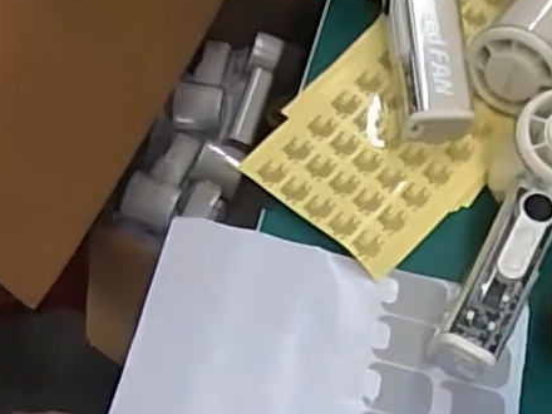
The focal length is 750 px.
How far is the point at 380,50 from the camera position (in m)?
0.468

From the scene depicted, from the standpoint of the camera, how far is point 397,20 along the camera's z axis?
461mm

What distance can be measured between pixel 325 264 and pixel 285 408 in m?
0.081

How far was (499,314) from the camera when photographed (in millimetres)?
358

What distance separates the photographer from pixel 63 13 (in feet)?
1.483

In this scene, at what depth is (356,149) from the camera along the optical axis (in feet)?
1.437

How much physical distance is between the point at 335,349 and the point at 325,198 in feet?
0.281

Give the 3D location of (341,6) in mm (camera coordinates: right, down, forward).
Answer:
(43, -130, 509)

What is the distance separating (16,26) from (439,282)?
27.6 cm

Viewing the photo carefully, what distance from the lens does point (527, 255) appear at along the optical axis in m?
0.363

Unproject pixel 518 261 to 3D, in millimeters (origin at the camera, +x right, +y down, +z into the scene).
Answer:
(117, 27, 363)

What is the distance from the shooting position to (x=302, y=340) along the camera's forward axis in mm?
380

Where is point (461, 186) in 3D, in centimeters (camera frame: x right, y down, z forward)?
(10.5, -1.1, 43.1)

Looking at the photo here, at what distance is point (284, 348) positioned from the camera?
37.8cm

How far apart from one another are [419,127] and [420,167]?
23mm

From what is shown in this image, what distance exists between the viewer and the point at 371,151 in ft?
1.439

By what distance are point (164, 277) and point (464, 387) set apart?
163 millimetres

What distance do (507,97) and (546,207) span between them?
0.289ft
